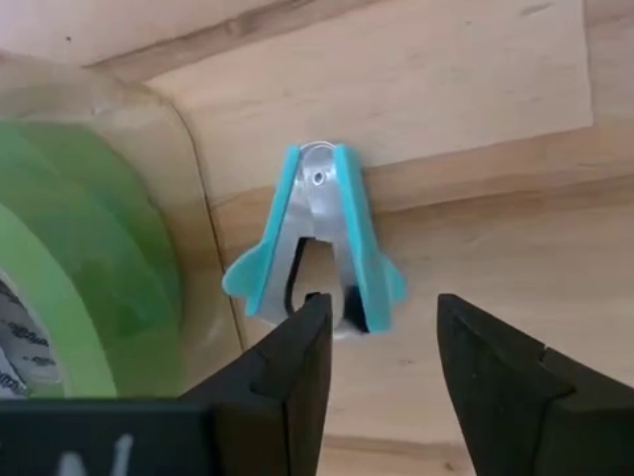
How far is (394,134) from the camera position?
12.2 cm

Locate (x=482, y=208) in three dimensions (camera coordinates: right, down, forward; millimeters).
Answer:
(47, -8, 117)

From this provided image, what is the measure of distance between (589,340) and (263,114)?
0.387ft

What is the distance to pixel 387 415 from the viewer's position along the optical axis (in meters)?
0.148

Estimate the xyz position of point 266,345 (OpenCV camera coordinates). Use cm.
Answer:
(-0.9, 1.9, 7.6)

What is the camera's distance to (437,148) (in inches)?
4.64

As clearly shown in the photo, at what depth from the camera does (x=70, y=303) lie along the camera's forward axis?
119 millimetres

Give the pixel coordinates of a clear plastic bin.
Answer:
[173, 198]

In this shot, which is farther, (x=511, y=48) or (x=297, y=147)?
(x=297, y=147)

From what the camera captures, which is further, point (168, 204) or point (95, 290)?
point (168, 204)

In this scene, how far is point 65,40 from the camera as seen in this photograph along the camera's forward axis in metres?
0.166

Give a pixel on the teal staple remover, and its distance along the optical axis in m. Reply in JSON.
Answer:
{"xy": [318, 233], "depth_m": 0.122}

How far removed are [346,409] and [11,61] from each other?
19.0 cm

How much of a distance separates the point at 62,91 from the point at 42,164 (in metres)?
0.055

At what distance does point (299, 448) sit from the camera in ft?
0.225

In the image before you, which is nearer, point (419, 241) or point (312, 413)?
point (312, 413)

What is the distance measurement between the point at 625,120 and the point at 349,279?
8.0 cm

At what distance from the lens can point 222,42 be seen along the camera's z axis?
0.138 m

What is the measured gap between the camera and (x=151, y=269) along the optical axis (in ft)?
0.447
